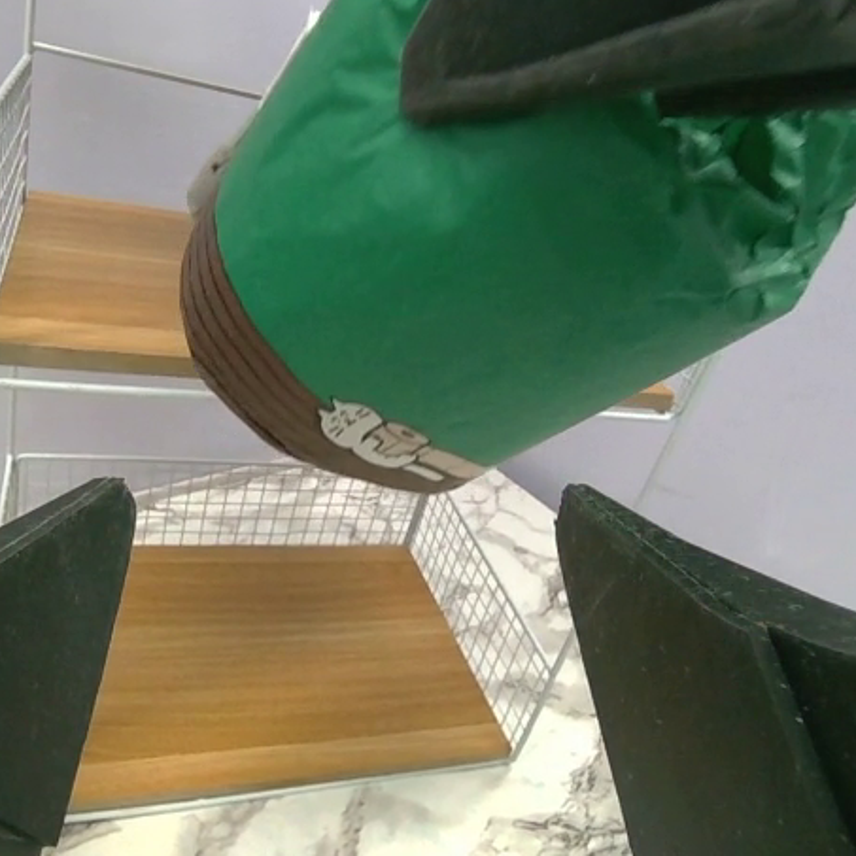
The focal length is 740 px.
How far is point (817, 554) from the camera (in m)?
0.57
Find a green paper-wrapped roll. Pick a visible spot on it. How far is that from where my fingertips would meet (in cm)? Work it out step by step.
Where the fingertips would meet: pixel (334, 505), depth ≈ 14.9 cm
Green paper-wrapped roll: pixel (412, 299), depth ≈ 14.1 cm
Forward = object depth - fingertip depth = 14.1 - 14.9 = -0.8 cm
Right of the fingertips ≈ 1.5 cm
Down from the fingertips ≈ -4.0 cm
Distance = √(forward² + right² + down²) = √((-0.8)² + 1.5² + (-4.0)²) = 4.3 cm
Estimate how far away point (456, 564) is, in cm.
61.2
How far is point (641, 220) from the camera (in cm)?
12.1
